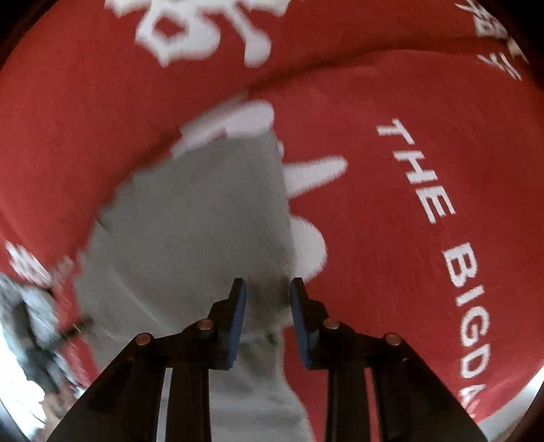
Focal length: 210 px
In terms of distance to the camera, between pixel (187, 290) and pixel (219, 150) the larger belongs to pixel (219, 150).
In terms of distance to the camera, between pixel (260, 167) and pixel (390, 222) the larger belongs to pixel (260, 167).
In terms of distance to the camera, between pixel (115, 340) and pixel (258, 404) the larger belongs to pixel (115, 340).
Pixel (302, 244) sits 6.1 inches from the camera.
Going straight from pixel (187, 290) to pixel (115, 340) covers 4.7 inches.
Taking depth into account, pixel (302, 244) and pixel (260, 167) are 3.1 inches apart.
